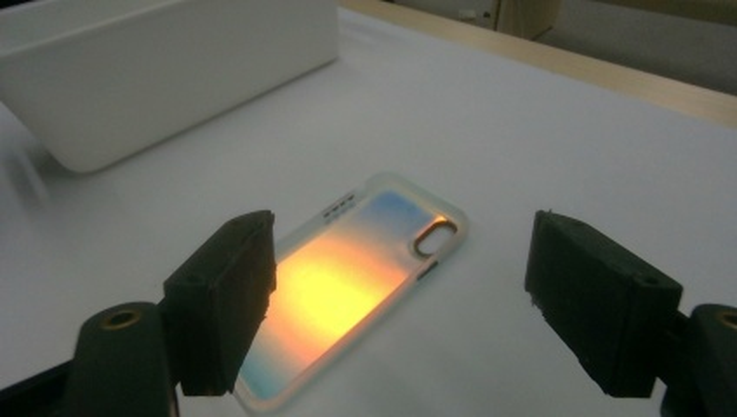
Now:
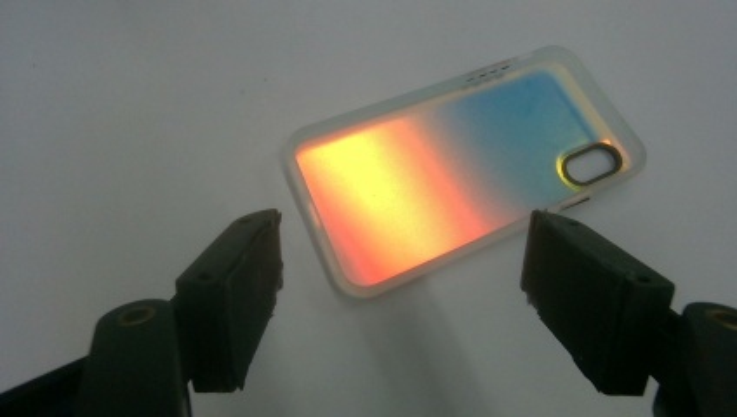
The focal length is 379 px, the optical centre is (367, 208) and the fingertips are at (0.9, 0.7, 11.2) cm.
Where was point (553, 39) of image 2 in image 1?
[380, 167]
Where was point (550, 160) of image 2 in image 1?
[403, 246]
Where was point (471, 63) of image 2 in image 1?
[327, 203]
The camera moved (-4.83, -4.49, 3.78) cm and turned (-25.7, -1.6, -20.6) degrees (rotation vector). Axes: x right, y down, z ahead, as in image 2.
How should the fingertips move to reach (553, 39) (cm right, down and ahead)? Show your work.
Same point in image 1: (380, 167)
Lens distortion: small
With the camera's turn undone = (380, 167) rotated by (25.7, 1.6, 20.6) degrees = (444, -12)
Parallax in x = 444 - 553 = -109 px
Pixels from centre = 444 - 367 = 77 px
Depth = (focal length * move right - pixels from centre * move ahead) / parallax = (379 * (-4.83) - 77 * 3.78) / (-109) = (-1830.57 - 291.06) / (-109) = -2121.63 / (-109) = 19.5 cm
Right of the camera = (x - centre x) * depth / focal length = (553 - 367) * 19.5 / 379 = 9.6 cm
Down from the camera = (y - centre y) * depth / focal length = (39 - 208) * 19.5 / 379 = -8.7 cm
From the fingertips = (right, down, depth) - fingertips = (9.6, -8.7, 19.5) - (0.9, 0.7, 11.2) = (8.7, -9.4, 8.3) cm
Between the fingers? no
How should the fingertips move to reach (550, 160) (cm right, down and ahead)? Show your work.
Same point in image 1: (403, 246)
Lens distortion: small
With the camera's turn undone = (403, 246) rotated by (25.7, 1.6, 20.6) degrees = (431, 87)
Parallax in x = 431 - 550 = -119 px
Pixels from centre = 431 - 367 = 64 px
Depth = (focal length * move right - pixels from centre * move ahead) / parallax = (379 * (-4.83) - 64 * 3.78) / (-119) = (-1830.57 - 241.92) / (-119) = -2072.49 / (-119) = 17.4 cm
Right of the camera = (x - centre x) * depth / focal length = (550 - 367) * 17.4 / 379 = 8.4 cm
Down from the camera = (y - centre y) * depth / focal length = (160 - 208) * 17.4 / 379 = -2.2 cm
From the fingertips = (right, down, depth) - fingertips = (8.4, -2.2, 17.4) - (0.9, 0.7, 11.2) = (7.5, -2.9, 6.2) cm
Between the fingers? no
